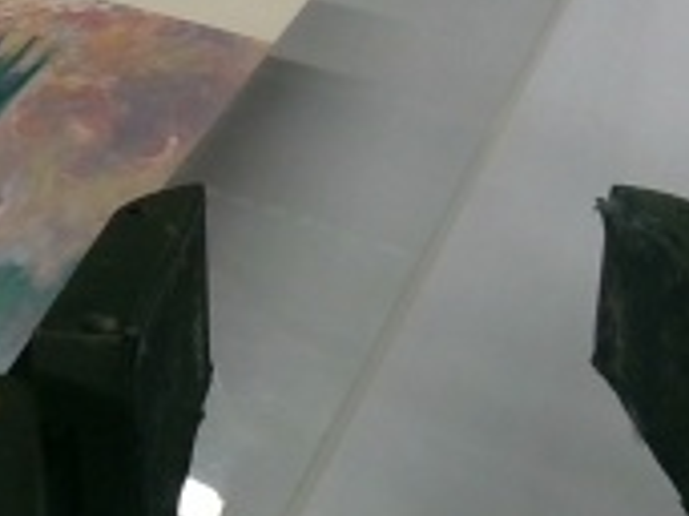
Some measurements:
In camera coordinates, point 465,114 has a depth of 186mm.
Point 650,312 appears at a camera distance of 90mm.
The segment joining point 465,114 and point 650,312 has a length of 103mm.
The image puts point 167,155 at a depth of 152mm.
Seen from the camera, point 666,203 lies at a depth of 95mm.
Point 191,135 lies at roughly 154mm from the camera.
